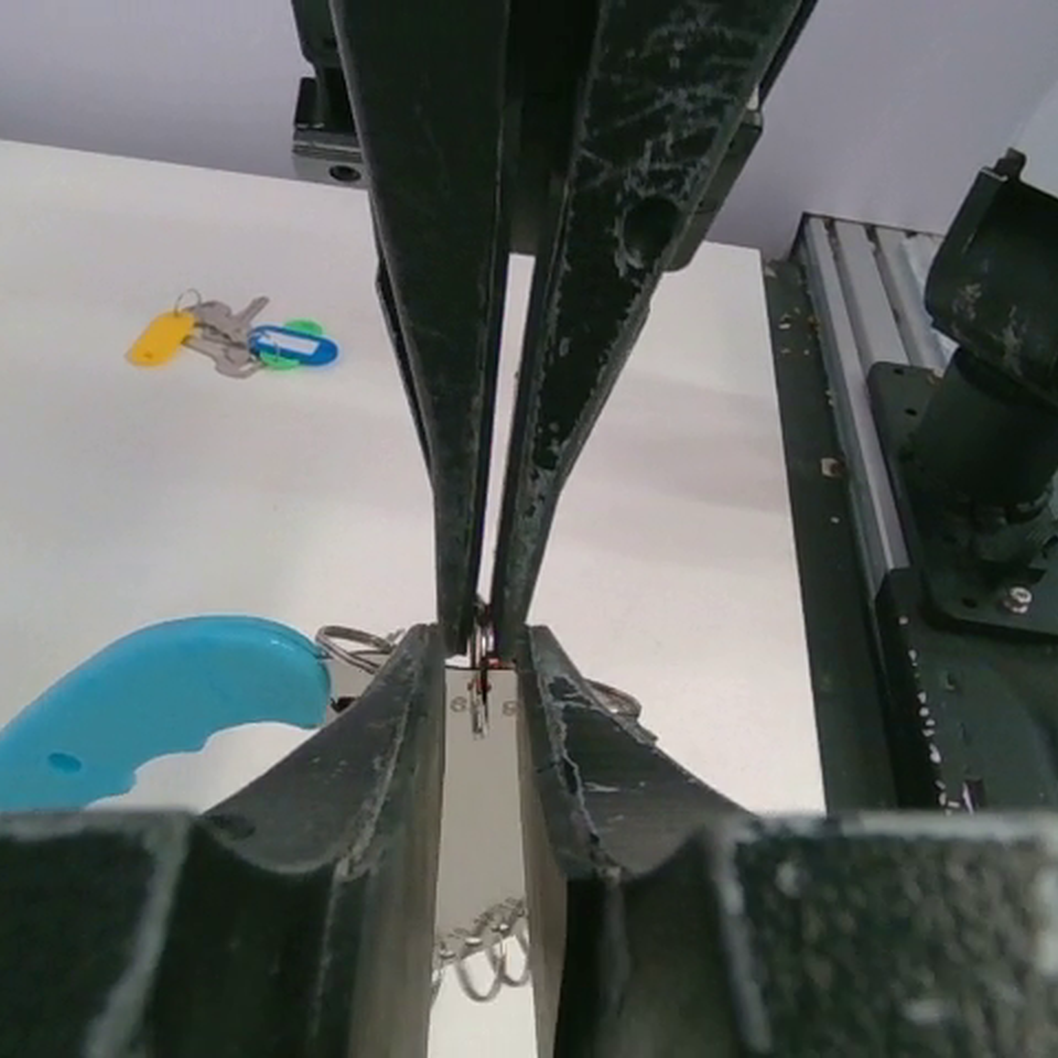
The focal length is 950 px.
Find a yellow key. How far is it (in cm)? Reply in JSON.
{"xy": [170, 329], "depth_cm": 51.0}
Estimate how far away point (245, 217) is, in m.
0.619
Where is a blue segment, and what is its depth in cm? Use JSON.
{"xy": [195, 677], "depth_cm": 16.3}
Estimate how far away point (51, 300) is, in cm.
52.3
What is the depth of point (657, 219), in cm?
12.2
